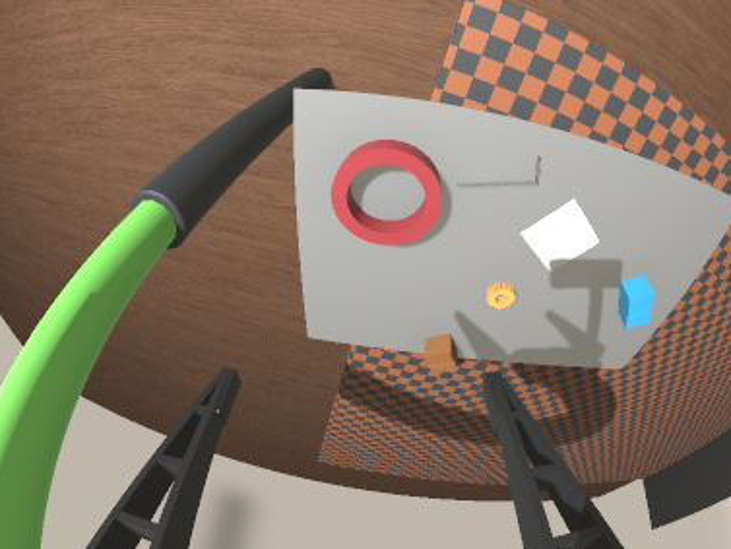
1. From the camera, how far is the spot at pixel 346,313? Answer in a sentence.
Looking through the camera, the spot at pixel 346,313 is about 19.0 in away.
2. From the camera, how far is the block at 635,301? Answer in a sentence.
Looking through the camera, the block at 635,301 is about 13.8 in away.
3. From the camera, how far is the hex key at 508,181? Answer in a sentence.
Looking through the camera, the hex key at 508,181 is about 12.5 in away.
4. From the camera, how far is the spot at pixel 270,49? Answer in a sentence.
Looking through the camera, the spot at pixel 270,49 is about 36.2 in away.
